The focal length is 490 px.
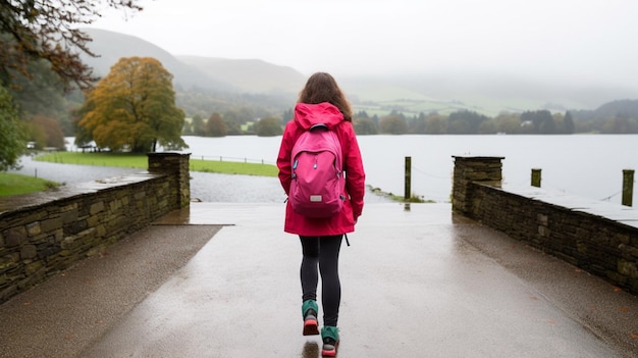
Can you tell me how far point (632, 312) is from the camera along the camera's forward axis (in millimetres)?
3869

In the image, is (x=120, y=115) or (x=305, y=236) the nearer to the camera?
(x=305, y=236)

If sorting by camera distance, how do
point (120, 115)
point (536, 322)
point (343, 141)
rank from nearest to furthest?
1. point (343, 141)
2. point (536, 322)
3. point (120, 115)

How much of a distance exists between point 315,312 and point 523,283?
2.42 meters

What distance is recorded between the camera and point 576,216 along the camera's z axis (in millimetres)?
5137

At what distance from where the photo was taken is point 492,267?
17.0ft

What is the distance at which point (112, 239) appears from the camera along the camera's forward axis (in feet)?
20.9

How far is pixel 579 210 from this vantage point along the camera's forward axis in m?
5.04

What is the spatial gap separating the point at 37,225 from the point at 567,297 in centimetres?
485

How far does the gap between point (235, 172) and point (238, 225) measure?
27.4 metres

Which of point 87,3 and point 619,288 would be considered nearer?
point 619,288

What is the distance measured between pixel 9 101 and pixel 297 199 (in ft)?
67.7

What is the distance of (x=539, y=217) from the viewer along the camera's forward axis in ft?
19.5

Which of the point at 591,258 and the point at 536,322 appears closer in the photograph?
the point at 536,322

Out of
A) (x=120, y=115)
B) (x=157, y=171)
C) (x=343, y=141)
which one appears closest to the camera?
(x=343, y=141)

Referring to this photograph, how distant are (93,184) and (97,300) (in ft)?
9.22

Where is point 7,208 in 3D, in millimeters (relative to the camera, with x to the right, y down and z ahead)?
(-2680, 254, 4207)

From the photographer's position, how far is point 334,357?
3.01m

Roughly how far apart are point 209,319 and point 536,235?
168 inches

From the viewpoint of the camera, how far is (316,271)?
129 inches

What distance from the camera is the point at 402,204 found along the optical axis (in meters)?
11.3

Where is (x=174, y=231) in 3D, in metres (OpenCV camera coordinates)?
(-2.16, 0.78, 7.32)

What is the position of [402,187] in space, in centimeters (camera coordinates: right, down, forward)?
(471, 46, 2769)
